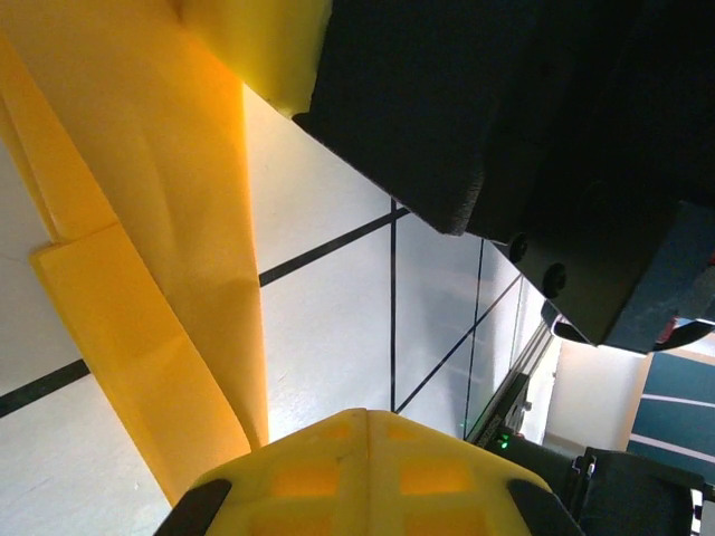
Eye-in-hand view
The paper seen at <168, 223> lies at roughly 9.5 cm from the camera.
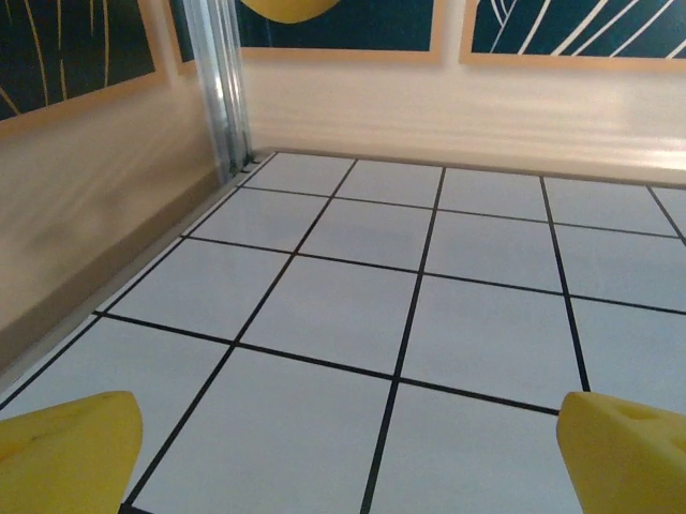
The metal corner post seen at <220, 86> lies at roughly 48.8 cm from the camera.
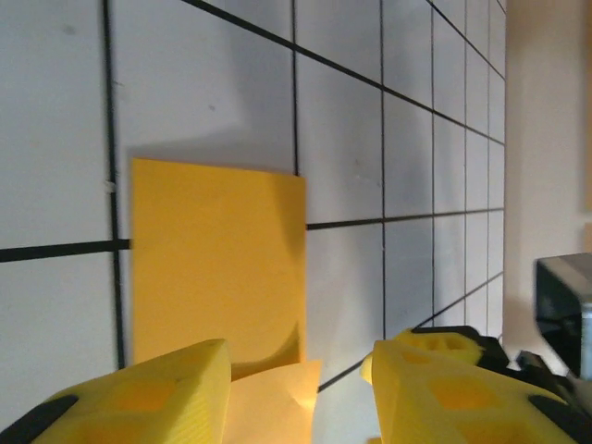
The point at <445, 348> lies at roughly 20.2 cm from the camera.
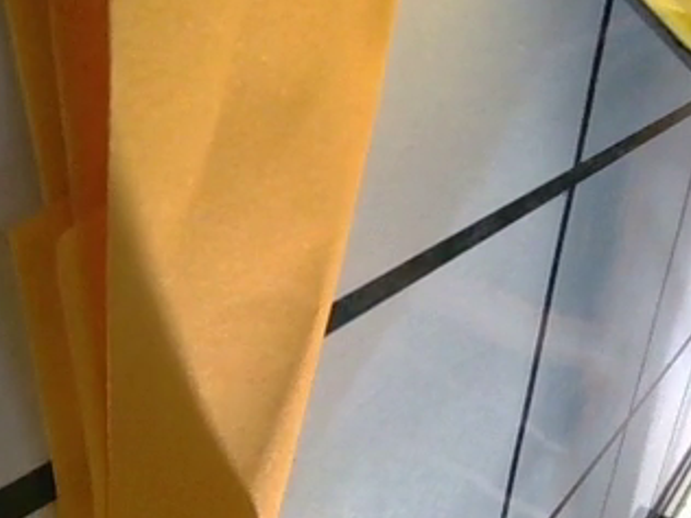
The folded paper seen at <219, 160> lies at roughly 6.9 cm from the camera.
